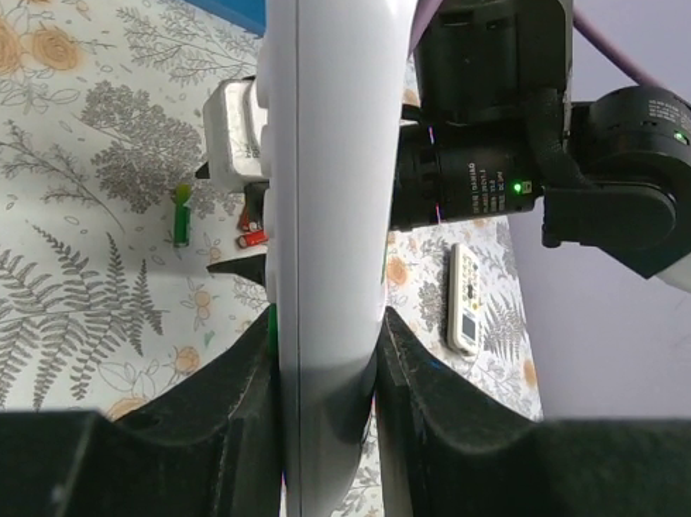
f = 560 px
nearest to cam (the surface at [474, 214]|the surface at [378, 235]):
the surface at [378, 235]
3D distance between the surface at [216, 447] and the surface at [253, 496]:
0.027 meters
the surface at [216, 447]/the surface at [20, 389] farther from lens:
the surface at [20, 389]
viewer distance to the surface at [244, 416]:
0.078 meters
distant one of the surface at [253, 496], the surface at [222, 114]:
the surface at [222, 114]
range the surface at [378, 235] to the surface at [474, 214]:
0.216 meters
